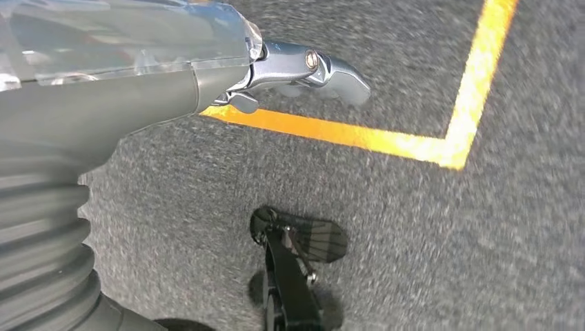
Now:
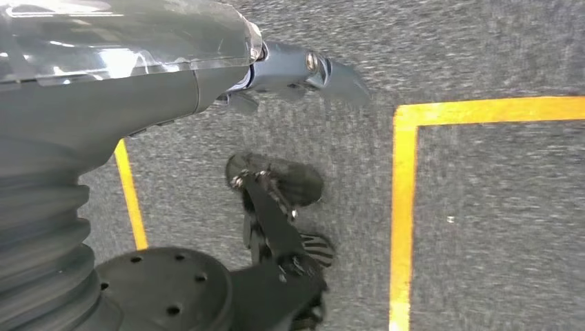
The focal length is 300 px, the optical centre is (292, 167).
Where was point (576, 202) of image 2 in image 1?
out of view
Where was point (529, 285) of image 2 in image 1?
out of view
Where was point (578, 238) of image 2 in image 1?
out of view
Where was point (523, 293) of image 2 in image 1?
out of view
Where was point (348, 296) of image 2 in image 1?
out of view
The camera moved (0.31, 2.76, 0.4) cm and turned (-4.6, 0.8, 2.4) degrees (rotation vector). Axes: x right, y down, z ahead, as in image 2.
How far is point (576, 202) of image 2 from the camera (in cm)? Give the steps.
In image 1: out of view, so can't triangulate
Depth by eye ≈ 45.2 cm
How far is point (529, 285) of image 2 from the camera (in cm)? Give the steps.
In image 1: out of view, so can't triangulate
Depth by eye ≈ 49.7 cm
